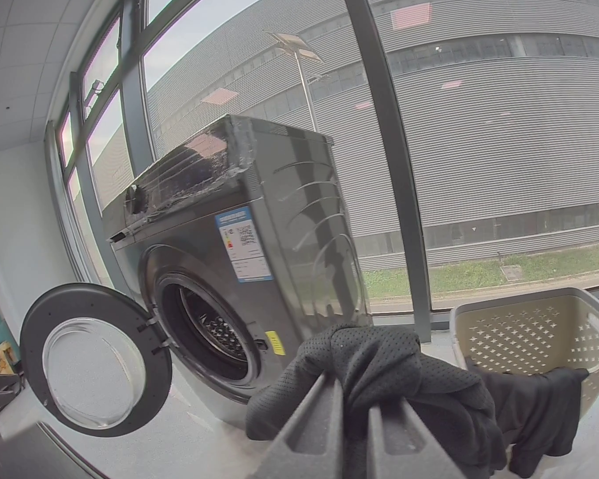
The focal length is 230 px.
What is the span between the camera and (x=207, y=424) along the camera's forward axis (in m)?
0.759

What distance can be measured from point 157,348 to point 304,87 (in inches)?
40.39

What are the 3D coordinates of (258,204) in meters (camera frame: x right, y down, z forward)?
(-0.057, -0.048, 0.321)

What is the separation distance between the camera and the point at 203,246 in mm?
383

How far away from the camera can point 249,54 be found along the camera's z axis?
91.8 cm

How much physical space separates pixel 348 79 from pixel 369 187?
43.0 cm

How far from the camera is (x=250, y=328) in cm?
41.7

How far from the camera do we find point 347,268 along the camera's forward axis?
1.906ft

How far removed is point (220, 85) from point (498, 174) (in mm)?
1330

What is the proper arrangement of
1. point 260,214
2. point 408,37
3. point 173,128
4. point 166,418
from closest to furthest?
point 260,214 < point 408,37 < point 166,418 < point 173,128

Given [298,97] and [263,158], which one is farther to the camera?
[298,97]

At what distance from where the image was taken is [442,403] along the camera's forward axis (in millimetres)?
58

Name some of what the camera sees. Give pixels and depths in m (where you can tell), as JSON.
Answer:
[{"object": "dark grey garment", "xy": [406, 382]}, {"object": "cream laundry basket", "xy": [541, 326], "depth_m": 0.367}]

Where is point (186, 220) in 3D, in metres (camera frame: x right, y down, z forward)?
(-0.191, -0.033, 0.380)

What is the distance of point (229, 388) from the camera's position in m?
0.567

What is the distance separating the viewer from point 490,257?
725 millimetres

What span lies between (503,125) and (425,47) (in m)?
0.402

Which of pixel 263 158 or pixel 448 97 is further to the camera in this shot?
pixel 448 97
